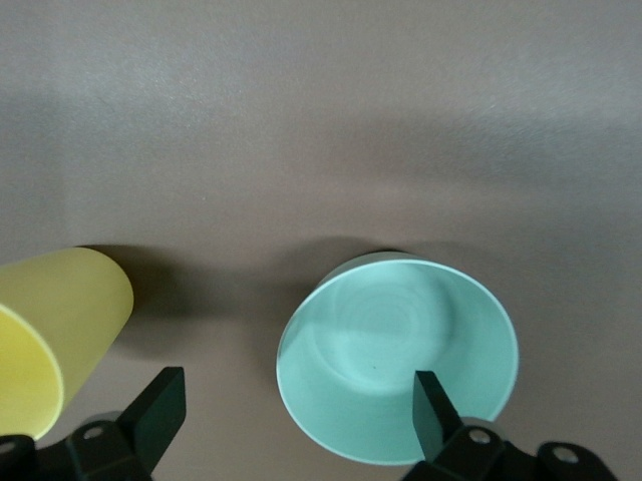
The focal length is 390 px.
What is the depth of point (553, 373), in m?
0.245
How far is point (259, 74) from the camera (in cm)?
19.4
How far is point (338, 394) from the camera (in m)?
0.237
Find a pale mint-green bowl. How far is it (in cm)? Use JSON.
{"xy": [388, 316], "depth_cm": 23.2}
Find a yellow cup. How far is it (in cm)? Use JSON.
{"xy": [65, 300], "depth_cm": 17.5}
